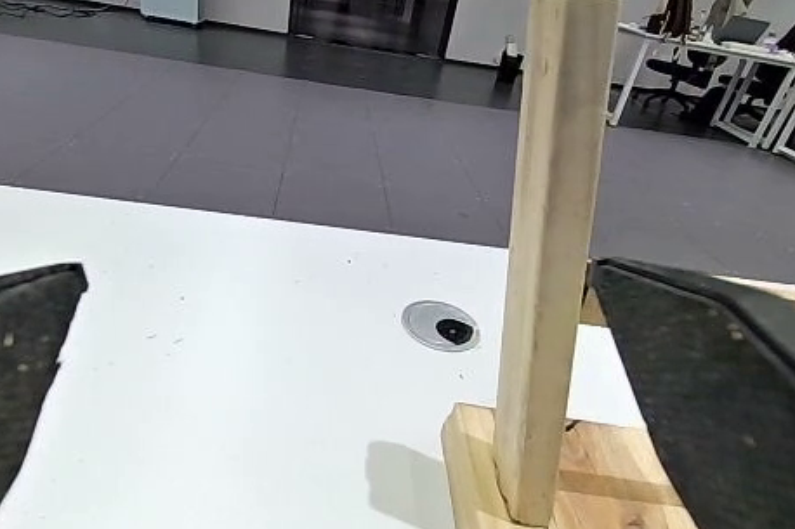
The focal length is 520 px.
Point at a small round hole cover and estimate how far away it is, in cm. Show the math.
Position in the image: (438, 325)
Opposite edges: (403, 313), (479, 339)
Apparent span = sqrt((479 - 403)^2 + (339 - 313)^2) = 80 px
Real span: about 5.8 cm
Depth = focal length * real span / apparent span = 520 * 5.8 / 80 = 37.7 cm
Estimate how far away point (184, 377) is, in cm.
30.6
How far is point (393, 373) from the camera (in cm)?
33.5
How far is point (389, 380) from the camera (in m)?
0.33
